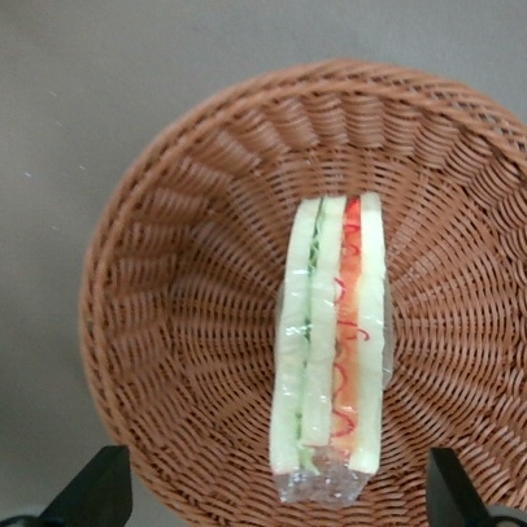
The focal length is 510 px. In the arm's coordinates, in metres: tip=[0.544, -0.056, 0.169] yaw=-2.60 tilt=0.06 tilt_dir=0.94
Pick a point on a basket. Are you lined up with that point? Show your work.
Basket: pixel (499, 248)
Where the gripper would land: (298, 391)
Offset right in the image ≈ 0.113 m
Offset up in the image ≈ 0.051 m
Image right, in the arm's axes = (cos(yaw), sin(yaw)) = (cos(-2.60), sin(-2.60)) = (-0.857, -0.516)
Image up, in the arm's axes = (-sin(yaw), cos(yaw)) = (0.516, -0.857)
Move = offset right × image right + offset up × image up = 0.113 × (-0.857, -0.516) + 0.051 × (0.516, -0.857) = (-0.071, -0.102) m
Target = tip + move = (0.544, -0.056) + (-0.071, -0.102) = (0.473, -0.158) m
Distance to move = √((-0.071)² + (-0.102)²) = 0.124 m
Lined up (within 0.02 m)? 0.124 ≥ 0.02, so no
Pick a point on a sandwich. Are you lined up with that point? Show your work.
Sandwich: pixel (330, 342)
Where the gripper would land: (298, 391)
Offset right in the image ≈ 0.014 m
Offset up in the image ≈ 0.018 m
Image right, in the arm's axes = (cos(yaw), sin(yaw)) = (cos(-2.60), sin(-2.60)) = (-0.857, -0.516)
Image up, in the arm's axes = (-sin(yaw), cos(yaw)) = (0.516, -0.857)
Move = offset right × image right + offset up × image up = 0.014 × (-0.857, -0.516) + 0.018 × (0.516, -0.857) = (-0.003, -0.023) m
Target = tip + move = (0.544, -0.056) + (-0.003, -0.023) = (0.541, -0.079) m
Distance to move = √((-0.003)² + (-0.023)²) = 0.023 m
Lined up (within 0.02 m)? 0.023 ≥ 0.02, so no
